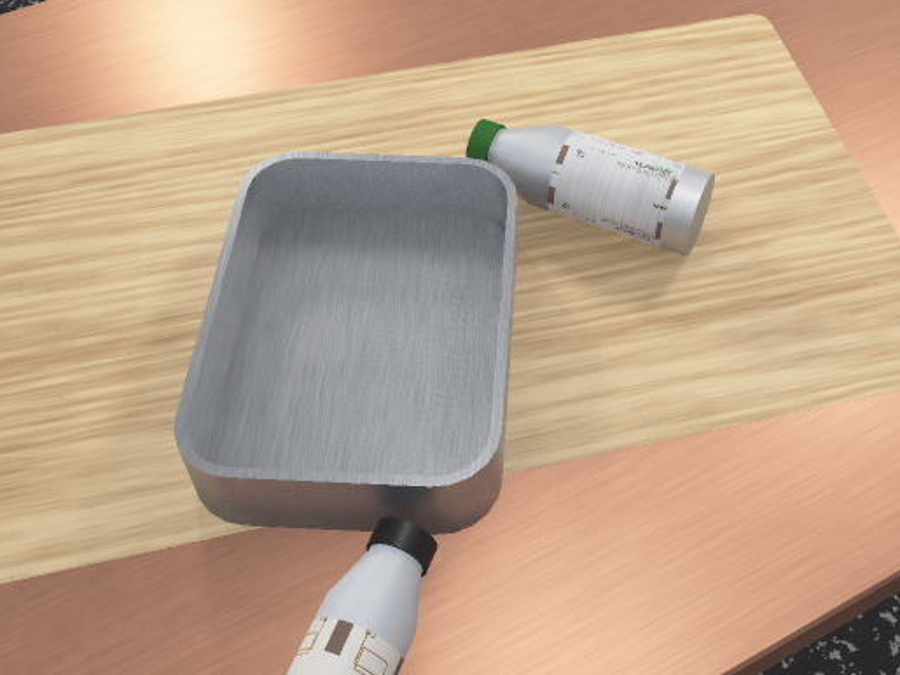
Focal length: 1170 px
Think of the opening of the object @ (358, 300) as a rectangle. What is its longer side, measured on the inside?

19.7 centimetres

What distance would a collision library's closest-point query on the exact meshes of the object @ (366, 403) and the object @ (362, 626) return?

0.7 centimetres

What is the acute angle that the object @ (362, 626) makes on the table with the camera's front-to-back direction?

26°

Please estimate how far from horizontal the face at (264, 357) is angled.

0°

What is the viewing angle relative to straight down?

36°

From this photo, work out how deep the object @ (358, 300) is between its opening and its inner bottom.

4.2 centimetres

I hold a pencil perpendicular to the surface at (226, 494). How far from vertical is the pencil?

90°

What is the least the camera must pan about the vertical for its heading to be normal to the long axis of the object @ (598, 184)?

26°

